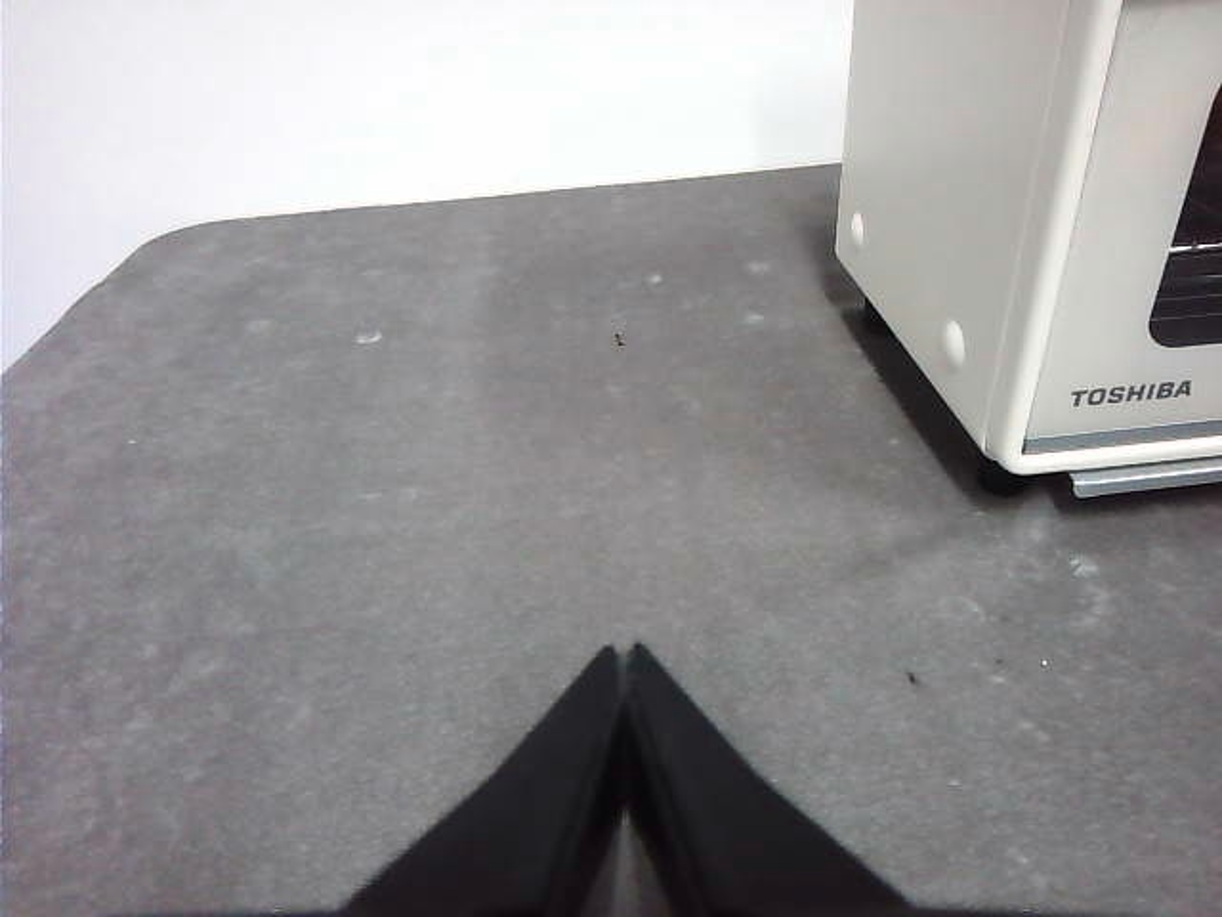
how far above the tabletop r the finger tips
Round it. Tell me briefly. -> I'd estimate 12 cm.
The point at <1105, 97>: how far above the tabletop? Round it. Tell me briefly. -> Its height is 15 cm.
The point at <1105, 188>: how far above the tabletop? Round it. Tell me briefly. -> It's 13 cm up.
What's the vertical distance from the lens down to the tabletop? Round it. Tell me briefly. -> It's 21 cm up.
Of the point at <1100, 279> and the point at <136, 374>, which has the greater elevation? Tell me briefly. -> It's the point at <1100, 279>.
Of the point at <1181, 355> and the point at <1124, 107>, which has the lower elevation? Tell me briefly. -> It's the point at <1181, 355>.
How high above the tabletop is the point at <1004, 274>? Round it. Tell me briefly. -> It's 9 cm up.
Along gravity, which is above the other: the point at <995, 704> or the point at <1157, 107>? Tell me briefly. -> The point at <1157, 107> is higher.
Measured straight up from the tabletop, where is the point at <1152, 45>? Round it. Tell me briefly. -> Its height is 16 cm.
